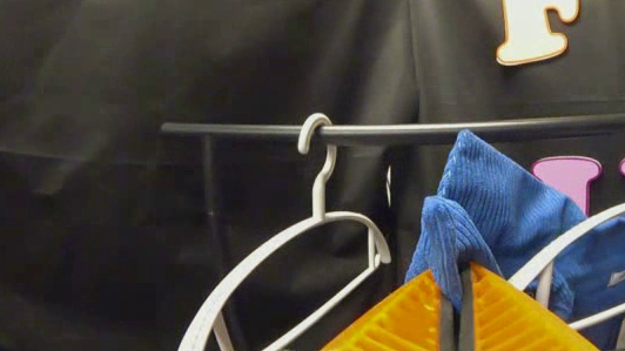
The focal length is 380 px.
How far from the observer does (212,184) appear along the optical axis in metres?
0.34

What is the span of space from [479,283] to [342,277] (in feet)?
2.26

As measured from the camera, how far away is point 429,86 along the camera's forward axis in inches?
34.73

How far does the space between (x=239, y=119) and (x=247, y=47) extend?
147 millimetres

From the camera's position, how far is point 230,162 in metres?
0.63

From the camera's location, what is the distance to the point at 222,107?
618 mm

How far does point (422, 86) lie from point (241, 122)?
50.1cm

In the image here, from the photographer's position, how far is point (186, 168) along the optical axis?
1.884 ft

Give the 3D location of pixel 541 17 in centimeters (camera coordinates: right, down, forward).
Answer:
(49.8, -39.9, 65.2)

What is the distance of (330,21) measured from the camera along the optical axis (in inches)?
30.27

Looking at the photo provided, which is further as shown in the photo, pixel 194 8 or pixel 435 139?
pixel 194 8

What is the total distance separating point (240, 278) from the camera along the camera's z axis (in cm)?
20.8

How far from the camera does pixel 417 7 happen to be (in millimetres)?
912

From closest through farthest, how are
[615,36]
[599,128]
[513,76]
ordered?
[599,128], [615,36], [513,76]

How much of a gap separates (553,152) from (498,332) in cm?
75.2

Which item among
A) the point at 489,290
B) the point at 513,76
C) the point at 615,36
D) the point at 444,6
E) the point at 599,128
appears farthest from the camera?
the point at 444,6

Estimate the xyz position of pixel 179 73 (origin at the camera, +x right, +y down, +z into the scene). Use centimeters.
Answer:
(-22.6, -16.5, 56.6)

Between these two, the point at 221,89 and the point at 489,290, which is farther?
the point at 221,89

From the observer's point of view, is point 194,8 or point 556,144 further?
point 556,144

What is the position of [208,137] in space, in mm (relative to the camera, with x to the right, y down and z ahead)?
(-96, -33, 336)

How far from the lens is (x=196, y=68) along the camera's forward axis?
1.923ft

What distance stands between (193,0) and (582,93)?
2.594 feet

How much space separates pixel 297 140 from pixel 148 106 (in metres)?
0.35
